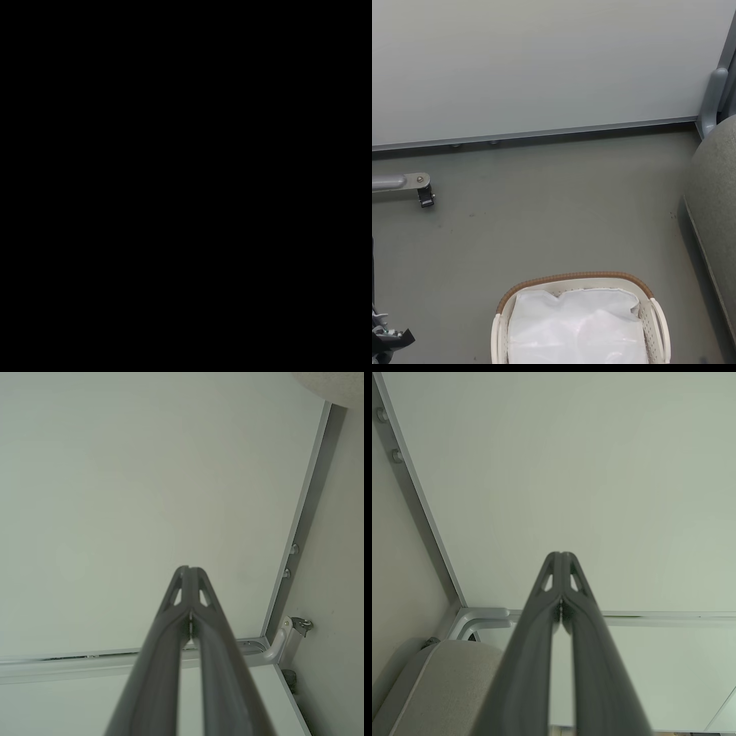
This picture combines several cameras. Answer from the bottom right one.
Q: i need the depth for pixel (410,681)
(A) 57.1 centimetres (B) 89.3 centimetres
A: (A)
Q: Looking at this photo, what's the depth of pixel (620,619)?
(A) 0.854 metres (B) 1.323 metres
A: (A)
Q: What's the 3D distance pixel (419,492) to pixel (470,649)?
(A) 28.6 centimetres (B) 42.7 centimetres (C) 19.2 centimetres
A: (B)
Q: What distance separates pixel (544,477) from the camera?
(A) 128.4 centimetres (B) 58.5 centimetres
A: (B)
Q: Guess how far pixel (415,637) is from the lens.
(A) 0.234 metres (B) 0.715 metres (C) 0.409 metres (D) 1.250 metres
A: (B)
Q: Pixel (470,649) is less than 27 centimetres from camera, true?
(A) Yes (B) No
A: (B)
